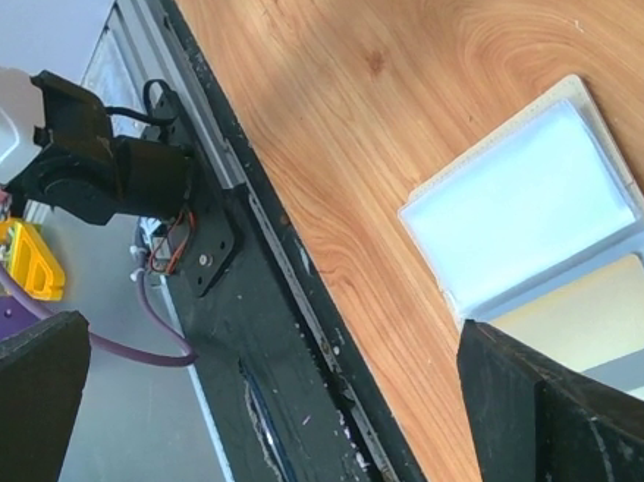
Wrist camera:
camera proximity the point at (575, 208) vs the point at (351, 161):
point at (575, 208)
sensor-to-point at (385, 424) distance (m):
0.35
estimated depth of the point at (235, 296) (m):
0.46
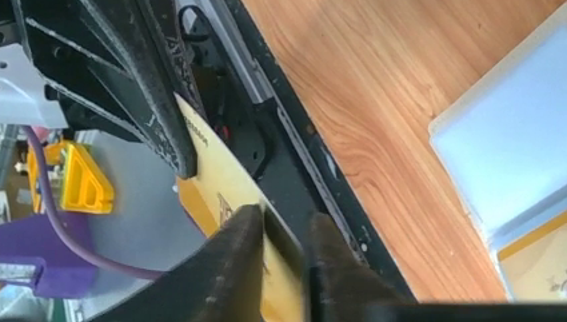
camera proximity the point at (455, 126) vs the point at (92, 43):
point at (92, 43)
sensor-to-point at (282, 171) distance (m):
0.46
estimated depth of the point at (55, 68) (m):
0.21
